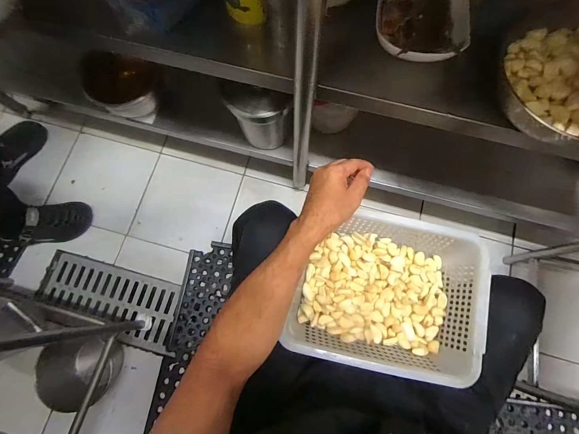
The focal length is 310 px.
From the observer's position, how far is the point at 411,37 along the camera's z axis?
48.6 cm

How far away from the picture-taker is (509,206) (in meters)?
0.91

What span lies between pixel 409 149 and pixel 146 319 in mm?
979

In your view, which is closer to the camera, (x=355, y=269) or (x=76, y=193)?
(x=355, y=269)

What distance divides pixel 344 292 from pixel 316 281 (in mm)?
54

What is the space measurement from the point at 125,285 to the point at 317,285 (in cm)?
67.3

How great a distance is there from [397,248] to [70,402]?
3.093ft

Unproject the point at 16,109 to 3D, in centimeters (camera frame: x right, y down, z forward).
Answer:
(-100.3, -39.5, 112.2)

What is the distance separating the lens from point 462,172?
3.210 ft

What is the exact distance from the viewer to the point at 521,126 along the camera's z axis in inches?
17.89

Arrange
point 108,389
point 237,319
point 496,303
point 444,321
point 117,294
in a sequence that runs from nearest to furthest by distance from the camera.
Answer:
1. point 237,319
2. point 496,303
3. point 444,321
4. point 108,389
5. point 117,294

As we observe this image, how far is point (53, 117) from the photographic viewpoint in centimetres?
100.0

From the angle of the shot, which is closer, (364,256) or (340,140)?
(364,256)

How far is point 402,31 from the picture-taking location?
49.1cm

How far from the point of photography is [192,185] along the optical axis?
1.05 metres

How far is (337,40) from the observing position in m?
0.57

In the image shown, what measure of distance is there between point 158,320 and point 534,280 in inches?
42.38

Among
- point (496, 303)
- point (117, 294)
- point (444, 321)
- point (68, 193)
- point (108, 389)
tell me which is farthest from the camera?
point (68, 193)

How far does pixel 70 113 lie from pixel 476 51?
1.18m

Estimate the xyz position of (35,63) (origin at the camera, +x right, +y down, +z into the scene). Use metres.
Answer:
(-0.945, -0.574, 1.137)

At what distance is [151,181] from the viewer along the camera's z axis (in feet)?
3.40

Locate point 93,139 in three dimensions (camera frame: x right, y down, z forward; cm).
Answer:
(-70.9, -28.0, 110.7)

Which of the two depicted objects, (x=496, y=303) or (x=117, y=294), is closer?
(x=496, y=303)
